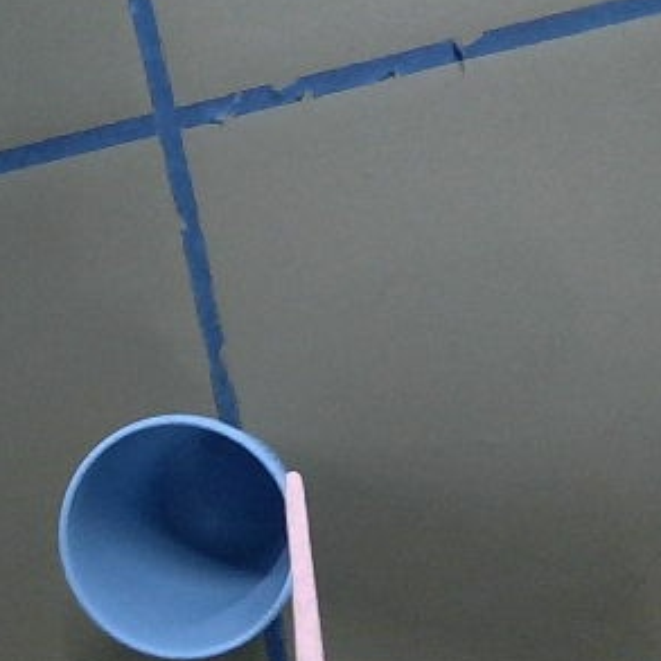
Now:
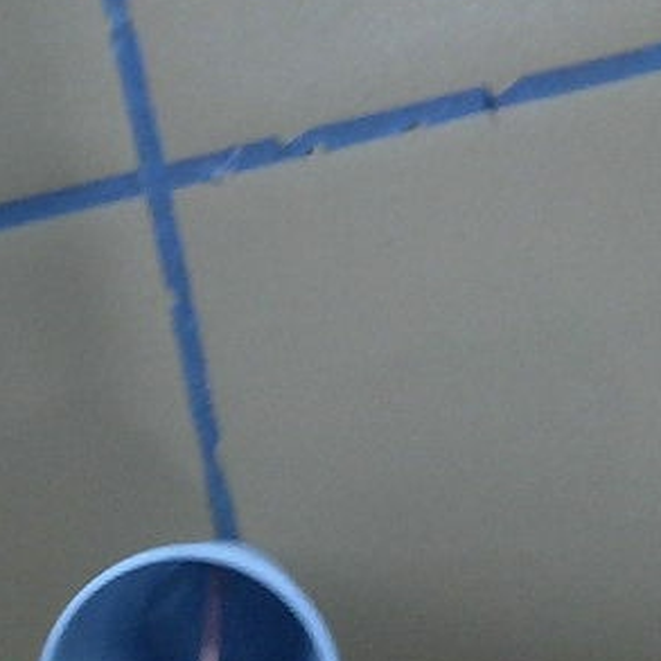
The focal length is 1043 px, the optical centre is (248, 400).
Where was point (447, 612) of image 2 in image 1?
[411, 491]
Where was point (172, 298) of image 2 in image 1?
[182, 222]
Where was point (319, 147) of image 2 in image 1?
[308, 94]
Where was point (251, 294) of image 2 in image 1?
[249, 220]
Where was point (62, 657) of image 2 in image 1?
[81, 504]
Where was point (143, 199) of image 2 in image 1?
[157, 138]
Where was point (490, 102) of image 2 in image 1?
[458, 54]
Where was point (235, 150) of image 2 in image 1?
[237, 95]
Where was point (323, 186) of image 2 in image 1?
[311, 127]
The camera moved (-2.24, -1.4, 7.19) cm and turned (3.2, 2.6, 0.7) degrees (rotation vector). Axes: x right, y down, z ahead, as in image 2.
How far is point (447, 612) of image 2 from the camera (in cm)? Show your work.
Match in image 1: (411, 491)
Lens distortion: small
With the camera's turn undone = (411, 491) rotated by (-3.2, -2.6, -0.7) degrees = (365, 548)
Parallax in x = 365 - 447 = -82 px
Pixels from centre = 365 - 248 = 117 px
Depth = (focal length × move right - pixels from centre × move ahead) / parallax = (1043 × (-2.24) - 117 × 7.19) / (-82) = (-2336.32 - 841.23) / (-82) = -3177.55 / (-82) = 38.8 cm
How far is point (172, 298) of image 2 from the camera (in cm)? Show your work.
Match in image 1: (182, 222)
Lens distortion: small
With the camera's turn undone = (182, 222) rotated by (-3.2, -2.6, -0.7) degrees = (133, 282)
Parallax in x = 133 - 172 = -39 px
Pixels from centre = 133 - 248 = -115 px
Depth = (focal length × move right - pixels from centre × move ahead) / parallax = (1043 × (-2.24) - (-115) × 7.19) / (-39) = (-2336.32 - (-826.85)) / (-39) = -1509.47 / (-39) = 38.7 cm
